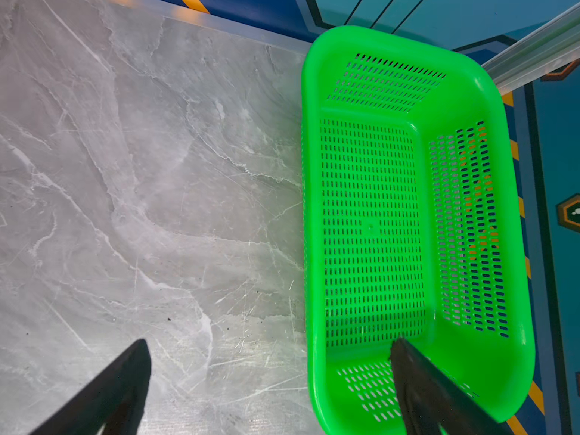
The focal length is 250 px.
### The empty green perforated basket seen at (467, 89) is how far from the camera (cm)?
about 32.2 centimeters

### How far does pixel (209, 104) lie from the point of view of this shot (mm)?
about 296 millimeters

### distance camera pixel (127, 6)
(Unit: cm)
about 27.3 centimeters

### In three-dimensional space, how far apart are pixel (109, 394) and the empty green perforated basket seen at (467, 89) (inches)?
about 16.5 inches

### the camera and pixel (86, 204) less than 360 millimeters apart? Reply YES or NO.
YES

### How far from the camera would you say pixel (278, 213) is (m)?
about 0.314 meters

